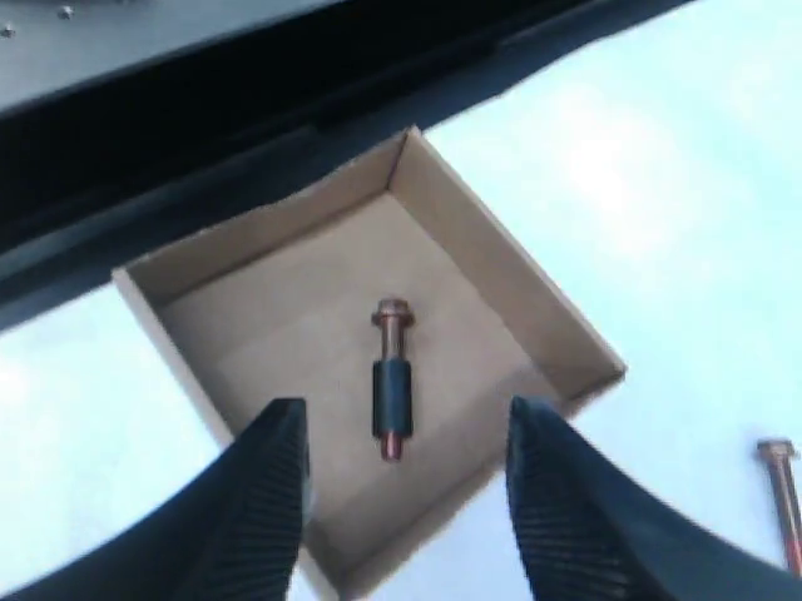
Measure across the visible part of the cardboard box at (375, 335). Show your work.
Real size: about 16.0 cm
Endpoints: (285, 200), (478, 489)
Apparent size = sqrt((478 - 285)^2 + (489 - 200)^2) = 348 px
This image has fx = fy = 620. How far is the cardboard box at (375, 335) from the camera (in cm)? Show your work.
Depth = focal length * real size / apparent size = 620 * 16.0 / 348 = 28.5 cm
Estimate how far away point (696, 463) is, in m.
0.311
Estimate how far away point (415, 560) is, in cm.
26.5
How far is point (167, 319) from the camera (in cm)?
28.5
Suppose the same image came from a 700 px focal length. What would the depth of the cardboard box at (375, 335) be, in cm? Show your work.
Depth = focal length * real size / apparent size = 700 * 16.0 / 348 = 32.2 cm
